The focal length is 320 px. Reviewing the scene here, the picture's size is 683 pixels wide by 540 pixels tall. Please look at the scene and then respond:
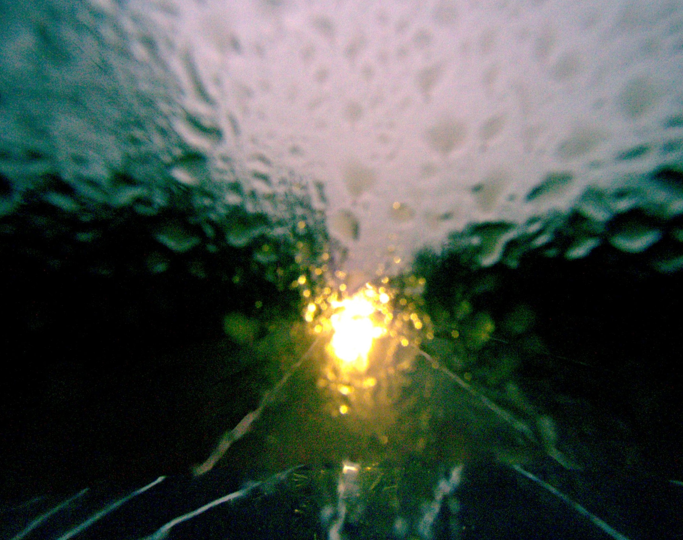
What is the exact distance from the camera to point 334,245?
4419cm

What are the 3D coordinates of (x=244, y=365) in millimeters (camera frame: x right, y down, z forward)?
(-2669, 2628, 8664)

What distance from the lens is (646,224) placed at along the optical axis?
59.8 feet

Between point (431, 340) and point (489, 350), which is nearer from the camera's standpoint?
point (489, 350)

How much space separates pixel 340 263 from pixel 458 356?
3725 cm

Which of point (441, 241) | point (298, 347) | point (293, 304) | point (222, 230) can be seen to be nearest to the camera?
point (298, 347)

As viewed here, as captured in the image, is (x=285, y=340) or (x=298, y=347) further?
(x=285, y=340)

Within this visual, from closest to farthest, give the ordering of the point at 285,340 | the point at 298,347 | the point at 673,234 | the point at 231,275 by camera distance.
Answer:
the point at 298,347, the point at 285,340, the point at 673,234, the point at 231,275

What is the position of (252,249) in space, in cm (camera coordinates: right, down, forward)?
(-906, -199, 3333)

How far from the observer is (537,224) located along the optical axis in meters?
28.3

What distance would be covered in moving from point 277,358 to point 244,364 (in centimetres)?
101

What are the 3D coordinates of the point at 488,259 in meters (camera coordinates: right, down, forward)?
(15.06, -1.03, 32.62)

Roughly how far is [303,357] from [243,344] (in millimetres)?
4848

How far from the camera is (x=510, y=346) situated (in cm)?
1050

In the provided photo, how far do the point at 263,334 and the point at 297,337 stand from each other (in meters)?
2.32

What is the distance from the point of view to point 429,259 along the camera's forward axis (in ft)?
201

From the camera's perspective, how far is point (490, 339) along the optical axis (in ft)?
40.5

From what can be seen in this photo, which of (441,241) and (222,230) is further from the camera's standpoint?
(441,241)

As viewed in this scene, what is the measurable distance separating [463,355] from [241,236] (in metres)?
24.5

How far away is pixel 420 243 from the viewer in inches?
2450

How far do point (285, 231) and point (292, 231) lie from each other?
398cm

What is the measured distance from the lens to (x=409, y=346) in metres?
10.9

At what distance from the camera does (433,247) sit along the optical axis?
61.2 meters
